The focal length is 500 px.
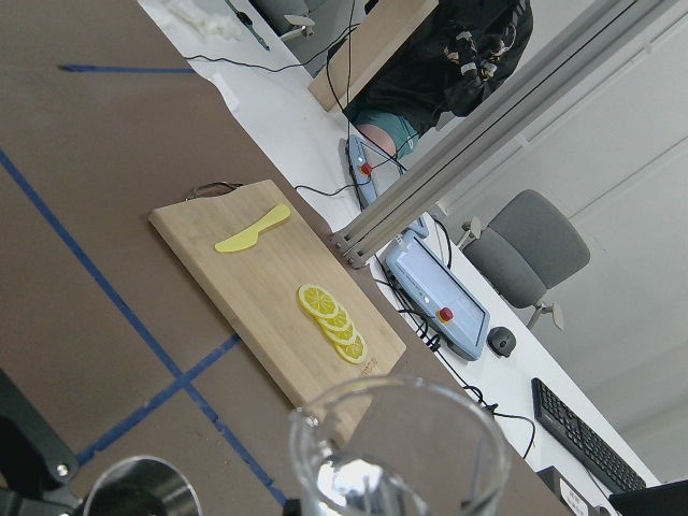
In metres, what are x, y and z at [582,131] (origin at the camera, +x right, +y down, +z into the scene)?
(1.112, -0.586, 2.333)

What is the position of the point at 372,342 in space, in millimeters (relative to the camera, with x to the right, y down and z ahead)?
(38, 119, 689)

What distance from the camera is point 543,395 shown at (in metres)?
1.22

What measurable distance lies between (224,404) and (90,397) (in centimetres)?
12.5

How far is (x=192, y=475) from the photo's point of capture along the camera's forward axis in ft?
1.41

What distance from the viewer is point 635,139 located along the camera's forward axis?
7.405 ft

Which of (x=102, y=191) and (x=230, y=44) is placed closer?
(x=102, y=191)

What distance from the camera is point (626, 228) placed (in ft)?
7.87

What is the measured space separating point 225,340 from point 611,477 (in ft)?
3.60

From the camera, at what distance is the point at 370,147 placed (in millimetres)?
1384

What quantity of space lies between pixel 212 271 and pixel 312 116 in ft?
2.81

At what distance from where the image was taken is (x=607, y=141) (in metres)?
2.30

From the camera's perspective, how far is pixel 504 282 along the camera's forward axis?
2.25 meters

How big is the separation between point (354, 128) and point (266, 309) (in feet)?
3.27

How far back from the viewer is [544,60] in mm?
601

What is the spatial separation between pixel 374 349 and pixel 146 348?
1.030 ft

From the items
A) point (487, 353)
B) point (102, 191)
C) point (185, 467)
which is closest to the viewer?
point (185, 467)

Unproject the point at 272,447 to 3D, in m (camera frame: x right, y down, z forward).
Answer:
(-0.073, 0.193, 0.501)

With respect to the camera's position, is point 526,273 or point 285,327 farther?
point 526,273

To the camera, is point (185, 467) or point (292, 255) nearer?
point (185, 467)

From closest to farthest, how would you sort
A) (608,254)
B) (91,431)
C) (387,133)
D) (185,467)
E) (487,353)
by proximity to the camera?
(91,431)
(185,467)
(487,353)
(387,133)
(608,254)

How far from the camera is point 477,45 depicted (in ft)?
4.04

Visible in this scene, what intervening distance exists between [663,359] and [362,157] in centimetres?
214.6
